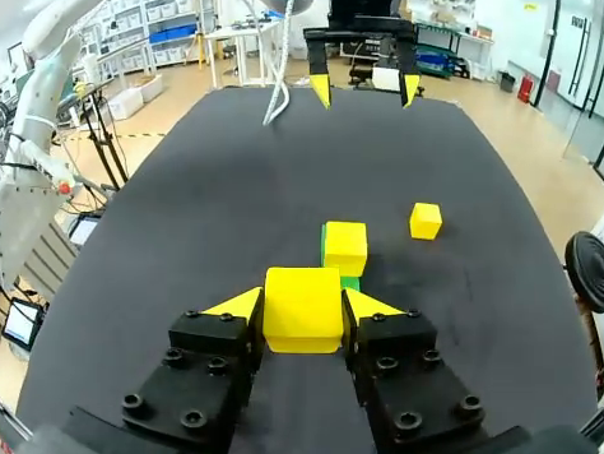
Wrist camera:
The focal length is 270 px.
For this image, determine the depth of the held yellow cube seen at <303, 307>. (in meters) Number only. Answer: 0.094
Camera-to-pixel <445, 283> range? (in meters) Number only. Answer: 0.258
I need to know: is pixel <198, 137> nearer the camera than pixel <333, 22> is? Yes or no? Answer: no
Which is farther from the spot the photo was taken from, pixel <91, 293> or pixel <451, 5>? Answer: pixel <451, 5>
